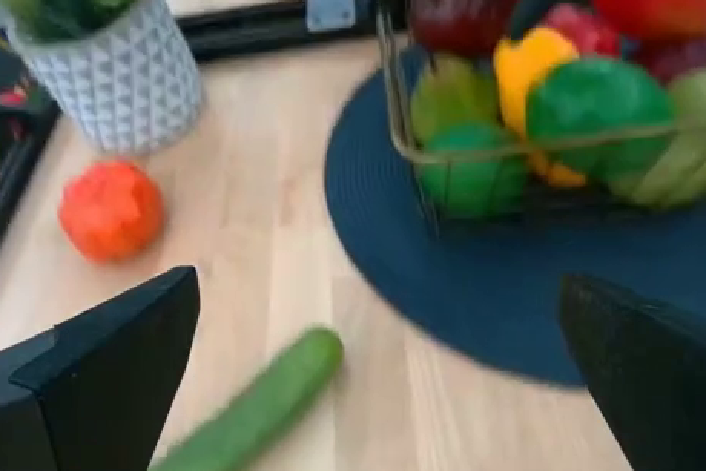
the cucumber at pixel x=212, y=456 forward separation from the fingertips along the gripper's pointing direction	4.4 inches.
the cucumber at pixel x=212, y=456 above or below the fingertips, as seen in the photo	Below.
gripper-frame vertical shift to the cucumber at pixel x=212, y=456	Down: 6.4 inches.
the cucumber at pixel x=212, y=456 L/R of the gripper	Left.
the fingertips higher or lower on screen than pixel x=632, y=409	Higher.
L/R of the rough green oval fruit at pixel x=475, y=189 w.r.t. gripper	Right.
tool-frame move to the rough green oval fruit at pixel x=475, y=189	Right: 3.0 inches, down: 1.4 inches, forward: 7.6 inches.
